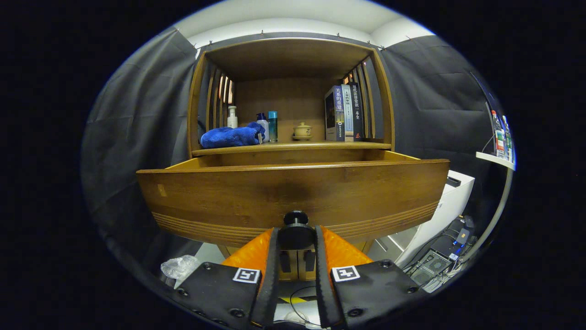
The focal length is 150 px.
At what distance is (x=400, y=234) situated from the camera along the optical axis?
0.405 metres

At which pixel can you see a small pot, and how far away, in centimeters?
[303,130], 60.4 centimeters

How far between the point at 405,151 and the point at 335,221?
4.137 ft

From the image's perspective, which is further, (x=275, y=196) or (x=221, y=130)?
(x=221, y=130)

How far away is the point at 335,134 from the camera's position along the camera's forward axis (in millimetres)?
537

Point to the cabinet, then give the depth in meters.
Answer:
(382,91), 0.331 meters

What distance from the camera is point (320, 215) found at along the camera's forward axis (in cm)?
16.3

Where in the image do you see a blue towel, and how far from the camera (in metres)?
(230, 136), 0.371 metres

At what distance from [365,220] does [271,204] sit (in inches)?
4.71

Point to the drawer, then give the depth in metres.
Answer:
(293, 192), 0.155 metres

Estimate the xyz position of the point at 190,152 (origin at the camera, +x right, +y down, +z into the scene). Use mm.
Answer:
(-292, -57, 334)

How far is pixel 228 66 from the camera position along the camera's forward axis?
406 millimetres

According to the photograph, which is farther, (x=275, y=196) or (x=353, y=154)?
(x=353, y=154)

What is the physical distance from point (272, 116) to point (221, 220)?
535 millimetres

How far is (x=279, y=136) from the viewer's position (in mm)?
700

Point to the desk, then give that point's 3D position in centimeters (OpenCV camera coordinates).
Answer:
[293, 146], at (-0.8, -6.5, 34.8)

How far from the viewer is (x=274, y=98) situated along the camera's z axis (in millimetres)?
645

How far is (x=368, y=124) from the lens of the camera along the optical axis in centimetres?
48.4

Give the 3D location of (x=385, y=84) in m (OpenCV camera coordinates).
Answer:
(0.258, -0.287, 0.304)

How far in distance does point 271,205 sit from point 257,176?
0.130 ft

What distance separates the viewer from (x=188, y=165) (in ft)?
0.963

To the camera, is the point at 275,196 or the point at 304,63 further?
the point at 304,63
